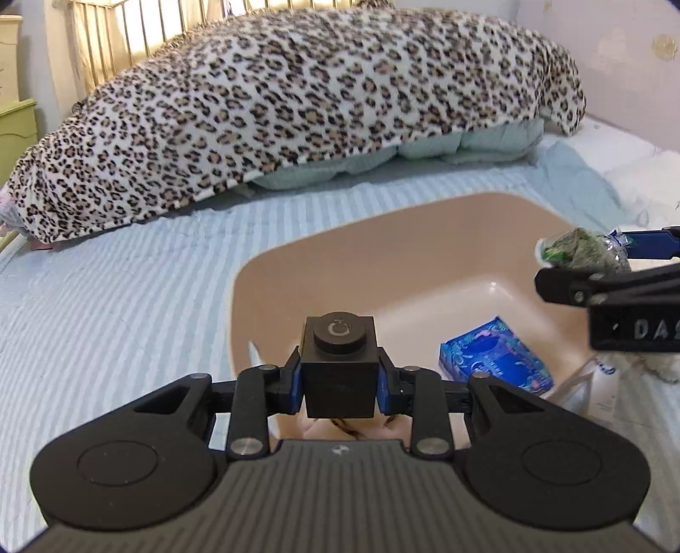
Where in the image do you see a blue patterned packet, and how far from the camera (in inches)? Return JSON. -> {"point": [494, 362], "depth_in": 9.2}
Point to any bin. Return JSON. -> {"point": [263, 272]}
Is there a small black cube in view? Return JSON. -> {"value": true}
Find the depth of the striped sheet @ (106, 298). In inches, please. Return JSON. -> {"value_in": 15.2}
